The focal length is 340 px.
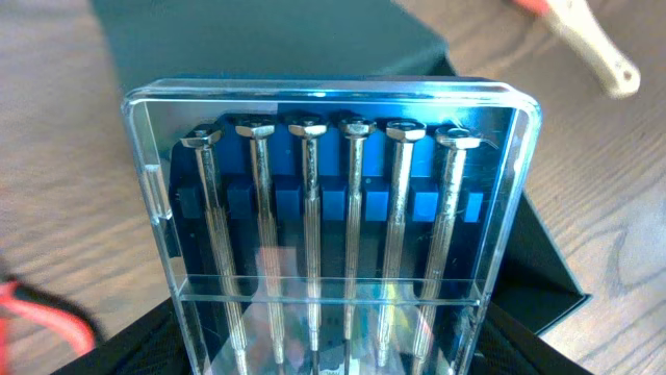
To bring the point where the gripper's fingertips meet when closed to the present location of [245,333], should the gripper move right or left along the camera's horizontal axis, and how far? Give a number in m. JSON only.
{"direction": "left", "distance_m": 0.022}

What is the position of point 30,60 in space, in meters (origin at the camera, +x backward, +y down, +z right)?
(-0.259, -0.098, -0.236)

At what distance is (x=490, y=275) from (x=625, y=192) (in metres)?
0.334

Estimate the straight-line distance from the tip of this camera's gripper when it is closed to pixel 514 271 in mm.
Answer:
210

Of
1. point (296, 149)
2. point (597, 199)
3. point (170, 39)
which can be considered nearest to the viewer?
point (296, 149)

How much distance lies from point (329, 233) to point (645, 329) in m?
0.365

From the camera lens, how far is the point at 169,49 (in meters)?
0.273

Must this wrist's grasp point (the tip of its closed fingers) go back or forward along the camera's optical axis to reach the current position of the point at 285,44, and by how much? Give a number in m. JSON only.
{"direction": "forward", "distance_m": 0.145}

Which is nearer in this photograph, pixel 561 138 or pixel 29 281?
pixel 29 281

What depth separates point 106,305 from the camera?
23.8 cm

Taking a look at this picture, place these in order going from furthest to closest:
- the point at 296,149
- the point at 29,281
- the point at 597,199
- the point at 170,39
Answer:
the point at 597,199 > the point at 170,39 > the point at 29,281 > the point at 296,149

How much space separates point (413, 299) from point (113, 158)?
26.2cm

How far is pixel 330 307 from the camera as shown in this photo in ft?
0.270

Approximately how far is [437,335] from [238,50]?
23.9cm

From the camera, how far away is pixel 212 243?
7.5 cm

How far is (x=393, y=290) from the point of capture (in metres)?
0.080

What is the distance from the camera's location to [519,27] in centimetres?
32.7

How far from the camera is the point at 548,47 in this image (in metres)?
0.327

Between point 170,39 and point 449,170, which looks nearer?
point 449,170

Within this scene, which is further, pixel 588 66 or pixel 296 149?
pixel 588 66

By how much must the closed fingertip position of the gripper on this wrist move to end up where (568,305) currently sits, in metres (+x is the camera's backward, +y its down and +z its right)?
(-0.111, 0.039, 0.144)

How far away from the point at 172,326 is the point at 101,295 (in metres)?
0.216

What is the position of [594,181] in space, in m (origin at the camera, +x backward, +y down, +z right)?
(-0.309, -0.006, 0.239)

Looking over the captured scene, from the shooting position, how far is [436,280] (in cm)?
7.8

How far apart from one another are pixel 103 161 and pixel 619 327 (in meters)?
0.445

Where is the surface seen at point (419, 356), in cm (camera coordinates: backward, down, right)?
(-8.8, 4.4, 2.2)

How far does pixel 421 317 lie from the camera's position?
83mm
